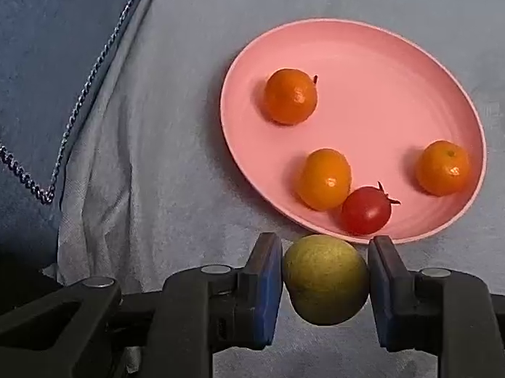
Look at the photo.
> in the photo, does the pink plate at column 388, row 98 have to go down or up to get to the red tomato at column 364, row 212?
down
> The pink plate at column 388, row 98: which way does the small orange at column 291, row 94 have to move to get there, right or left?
right
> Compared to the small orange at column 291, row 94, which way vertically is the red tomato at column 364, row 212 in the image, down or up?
down
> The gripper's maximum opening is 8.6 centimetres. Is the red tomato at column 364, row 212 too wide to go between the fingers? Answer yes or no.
No.
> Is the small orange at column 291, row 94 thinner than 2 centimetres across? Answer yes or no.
No.
